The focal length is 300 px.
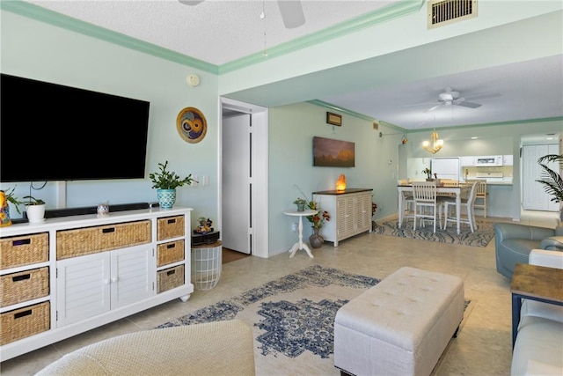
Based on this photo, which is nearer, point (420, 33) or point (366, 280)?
point (420, 33)

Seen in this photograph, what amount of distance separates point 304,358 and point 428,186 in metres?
5.06

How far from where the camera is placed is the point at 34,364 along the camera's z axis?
1.94 m

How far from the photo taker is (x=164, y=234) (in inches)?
104

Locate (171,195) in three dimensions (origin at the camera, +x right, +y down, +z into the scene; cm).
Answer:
(-102, 7, 285)

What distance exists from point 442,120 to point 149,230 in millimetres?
6783

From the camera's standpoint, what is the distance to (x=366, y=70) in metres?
2.78

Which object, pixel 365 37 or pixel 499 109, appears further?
pixel 499 109

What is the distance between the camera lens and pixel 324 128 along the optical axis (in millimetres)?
5430

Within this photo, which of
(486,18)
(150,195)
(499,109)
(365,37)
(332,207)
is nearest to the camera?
(486,18)

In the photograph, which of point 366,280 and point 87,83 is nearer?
point 87,83

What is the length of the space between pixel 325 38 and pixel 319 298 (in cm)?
238

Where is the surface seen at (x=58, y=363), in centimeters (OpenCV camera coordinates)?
(-55, 44, 76)

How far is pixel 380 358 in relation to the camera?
5.17 ft

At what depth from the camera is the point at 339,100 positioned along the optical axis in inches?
204

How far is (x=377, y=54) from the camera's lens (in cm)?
241

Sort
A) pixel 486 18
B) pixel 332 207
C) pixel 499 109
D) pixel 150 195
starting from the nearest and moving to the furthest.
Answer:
pixel 486 18, pixel 150 195, pixel 332 207, pixel 499 109

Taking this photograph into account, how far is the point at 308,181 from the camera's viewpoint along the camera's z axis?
16.8 ft

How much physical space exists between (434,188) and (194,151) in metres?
4.73

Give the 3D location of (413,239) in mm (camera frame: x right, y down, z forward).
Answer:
(2348, 920, 5402)

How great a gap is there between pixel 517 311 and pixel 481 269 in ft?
7.58

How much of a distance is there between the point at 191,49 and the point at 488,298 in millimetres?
3754

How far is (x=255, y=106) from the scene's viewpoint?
4121 millimetres
